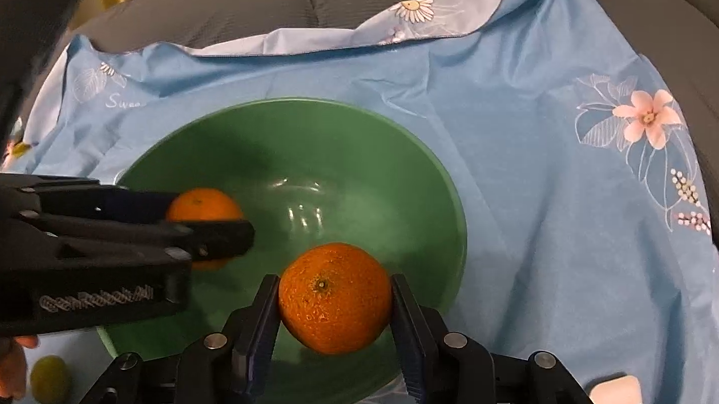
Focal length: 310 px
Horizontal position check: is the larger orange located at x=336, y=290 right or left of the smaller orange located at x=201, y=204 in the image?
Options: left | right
right
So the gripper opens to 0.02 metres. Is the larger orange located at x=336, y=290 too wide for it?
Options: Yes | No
Yes
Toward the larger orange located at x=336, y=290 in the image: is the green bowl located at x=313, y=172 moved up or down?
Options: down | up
down
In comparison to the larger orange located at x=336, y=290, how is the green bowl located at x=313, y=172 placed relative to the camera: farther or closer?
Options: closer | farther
farther
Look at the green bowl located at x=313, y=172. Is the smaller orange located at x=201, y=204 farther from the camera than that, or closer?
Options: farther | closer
closer
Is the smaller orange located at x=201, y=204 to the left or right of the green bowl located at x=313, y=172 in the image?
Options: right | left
left
